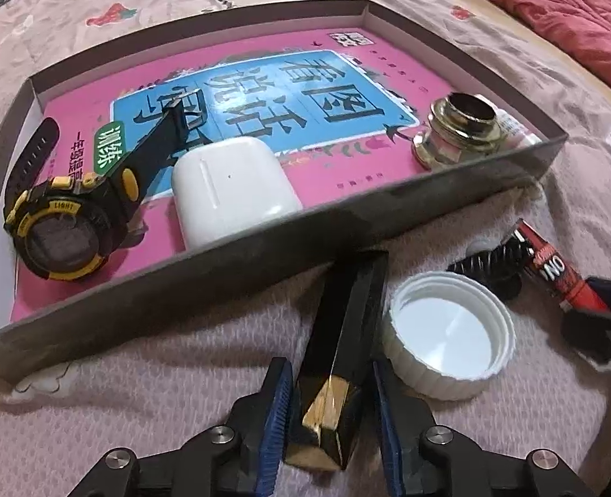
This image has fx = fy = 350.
Quick sanity check: point (159, 181) more than 200 millimetres out from the camera? Write 1 for yes and 0 for no.

0

Give me the difference in range between point (168, 40) and point (340, 443), the first being farther. No need to be exact.

approx. 133 millimetres

How far back from point (246, 455) is point (216, 267) along the optical axis? No need to be exact.

approx. 33 millimetres

Tell me whether point (241, 42) is closer to the camera than point (173, 243). Write 1 for yes and 0 for no.

0

Distance of point (159, 181) relative to point (216, 267)? No need to be exact.

approx. 73 millimetres

Point (241, 42) and point (340, 443): distance? No need to be exact.

approx. 284 millimetres

Could you tell me how far apart point (168, 40) and point (246, 455) really are? No need to be exact.

approx. 279 millimetres

